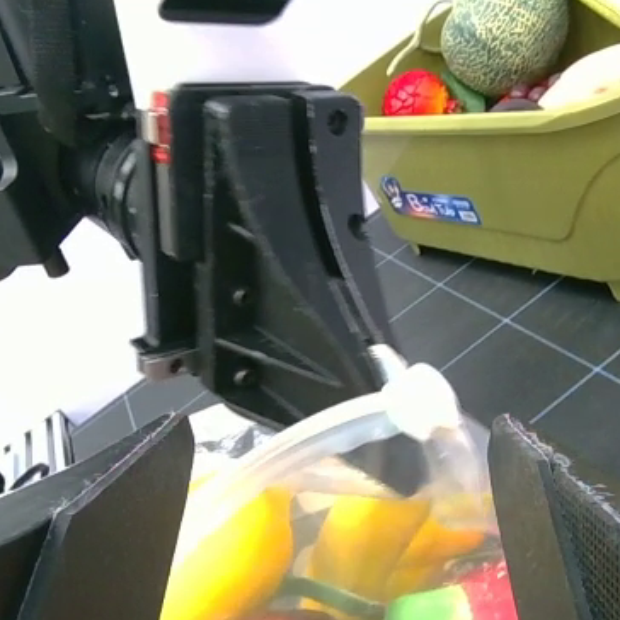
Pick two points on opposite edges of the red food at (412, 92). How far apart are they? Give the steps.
Actual size ≈ 6.2 cm
Edges: (385, 92), (448, 92)
Apparent size = 448 - 385 = 63 px
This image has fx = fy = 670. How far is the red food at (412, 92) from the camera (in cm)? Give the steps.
Depth = focal length · actual size / apparent size = 670 · 6.2 / 63 = 65.9 cm
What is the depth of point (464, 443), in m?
0.189
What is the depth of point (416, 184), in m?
0.571
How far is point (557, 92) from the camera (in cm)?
50.9
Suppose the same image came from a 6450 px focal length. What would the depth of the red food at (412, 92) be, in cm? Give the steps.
Depth = focal length · actual size / apparent size = 6450 · 6.2 / 63 = 634.8 cm
